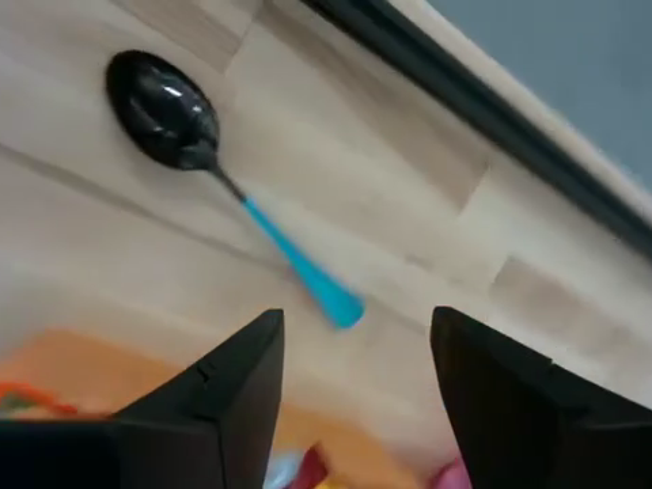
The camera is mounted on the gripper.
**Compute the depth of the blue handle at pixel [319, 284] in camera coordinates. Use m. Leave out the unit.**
0.274

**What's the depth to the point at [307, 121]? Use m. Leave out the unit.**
0.254

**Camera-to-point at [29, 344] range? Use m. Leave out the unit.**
0.233

